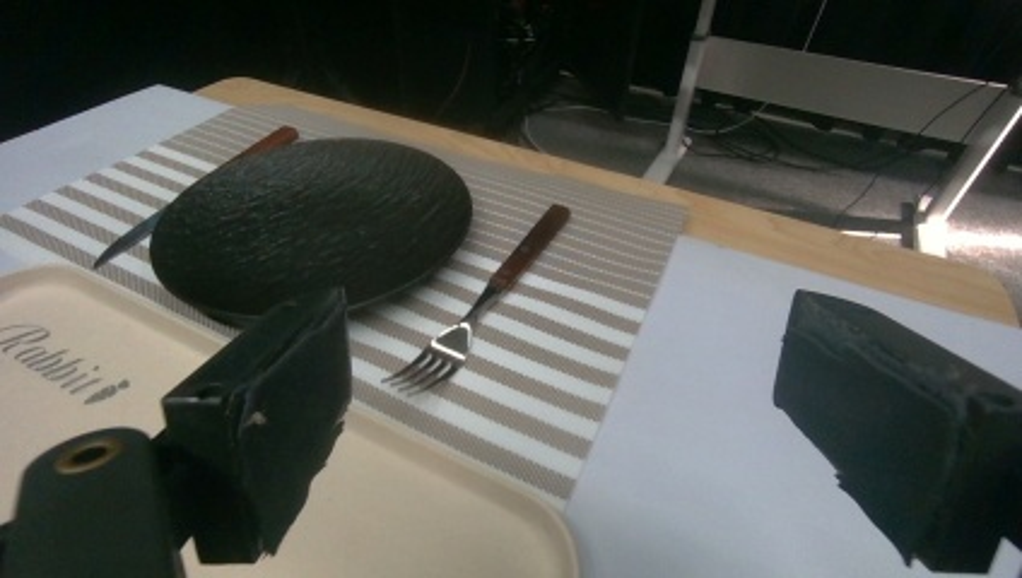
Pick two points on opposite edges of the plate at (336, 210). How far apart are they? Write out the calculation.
Real size ≈ 20.6 cm
Opposite edges: (149, 251), (471, 203)
Apparent size = sqrt((471 - 149)^2 + (251 - 203)^2) = 326 px
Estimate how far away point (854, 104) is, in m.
1.419
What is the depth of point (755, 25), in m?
1.588
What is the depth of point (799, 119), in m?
1.928
